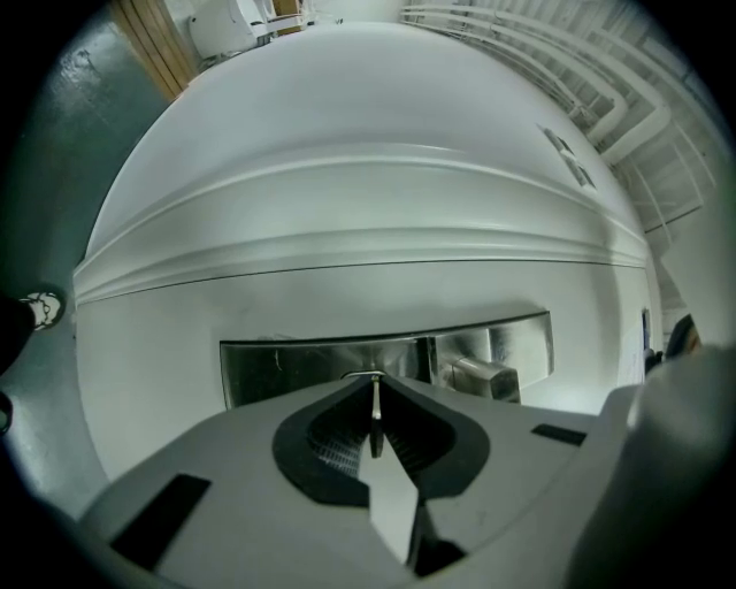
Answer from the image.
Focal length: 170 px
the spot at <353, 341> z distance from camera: 12.1 centimetres.
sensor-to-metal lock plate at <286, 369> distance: 11.3 centimetres.
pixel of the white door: <345, 171>
